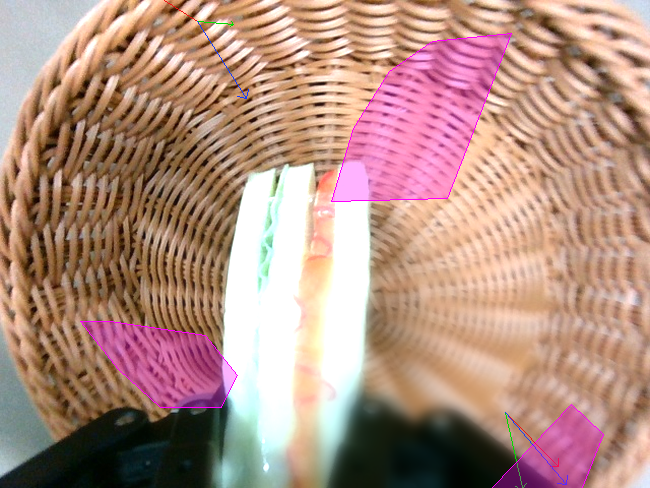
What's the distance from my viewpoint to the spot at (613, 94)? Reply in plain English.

From the lens, the spot at (613, 94) is about 0.14 meters away.

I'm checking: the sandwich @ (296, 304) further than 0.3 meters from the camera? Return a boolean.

false

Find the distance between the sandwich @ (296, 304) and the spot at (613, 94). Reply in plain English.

The estimated distance from the spot at (613, 94) to the sandwich @ (296, 304) is 0.13 meters.

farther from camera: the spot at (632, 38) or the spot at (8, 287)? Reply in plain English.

Between the spot at (632, 38) and the spot at (8, 287), the more distant from the lens is the spot at (8, 287).

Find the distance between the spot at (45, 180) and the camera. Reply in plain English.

The picture puts the spot at (45, 180) at a depth of 0.16 meters.

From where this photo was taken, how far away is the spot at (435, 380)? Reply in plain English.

Seen from the camera, the spot at (435, 380) lies at a depth of 0.21 meters.

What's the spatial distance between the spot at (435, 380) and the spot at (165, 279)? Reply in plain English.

Between the spot at (435, 380) and the spot at (165, 279), the distance is 0.15 meters.

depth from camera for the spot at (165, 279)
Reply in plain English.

Along the camera's viewing axis, the spot at (165, 279) is 0.21 meters out.

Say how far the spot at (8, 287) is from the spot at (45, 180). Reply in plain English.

From the spot at (8, 287) to the spot at (45, 180) it is 0.05 meters.

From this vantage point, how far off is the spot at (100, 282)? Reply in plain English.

The camera is separated from the spot at (100, 282) by 0.20 meters.

